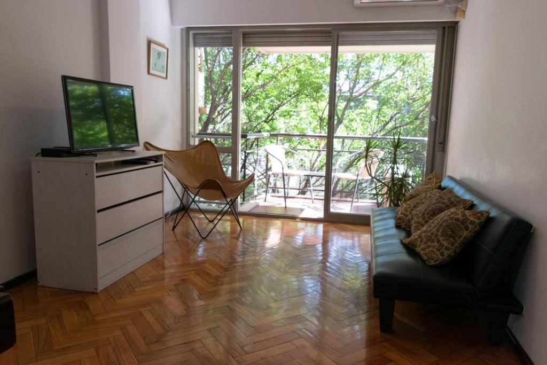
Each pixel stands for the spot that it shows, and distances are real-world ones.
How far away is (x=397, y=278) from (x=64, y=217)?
80.6 inches

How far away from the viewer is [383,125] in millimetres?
4480

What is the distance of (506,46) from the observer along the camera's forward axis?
2.48 m

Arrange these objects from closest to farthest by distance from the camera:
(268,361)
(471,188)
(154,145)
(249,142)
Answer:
(268,361)
(471,188)
(154,145)
(249,142)

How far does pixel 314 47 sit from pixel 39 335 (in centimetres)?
448

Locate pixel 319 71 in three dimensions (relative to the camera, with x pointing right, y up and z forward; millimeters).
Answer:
(822, 1967, 7078)

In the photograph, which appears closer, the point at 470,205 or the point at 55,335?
the point at 55,335

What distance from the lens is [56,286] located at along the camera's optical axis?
2.61 meters

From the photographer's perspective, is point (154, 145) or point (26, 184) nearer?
point (26, 184)

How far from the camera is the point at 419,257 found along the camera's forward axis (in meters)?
2.26

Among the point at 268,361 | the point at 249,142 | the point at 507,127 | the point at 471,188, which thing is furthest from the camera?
the point at 249,142

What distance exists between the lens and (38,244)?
2.60m

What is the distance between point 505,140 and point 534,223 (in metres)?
0.62

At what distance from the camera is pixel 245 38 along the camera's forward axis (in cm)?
473

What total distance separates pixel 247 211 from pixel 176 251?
1734mm

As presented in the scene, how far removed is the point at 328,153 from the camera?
466cm

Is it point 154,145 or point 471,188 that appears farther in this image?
point 154,145

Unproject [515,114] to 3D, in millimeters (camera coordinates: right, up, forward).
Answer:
(1355, 382, 2225)

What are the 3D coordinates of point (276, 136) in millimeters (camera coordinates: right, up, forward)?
(54, 724, 6199)

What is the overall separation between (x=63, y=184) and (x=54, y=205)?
0.52 ft

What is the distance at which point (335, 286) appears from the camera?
2.79 metres

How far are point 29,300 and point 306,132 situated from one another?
17.9 ft

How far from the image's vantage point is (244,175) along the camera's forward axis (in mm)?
5305
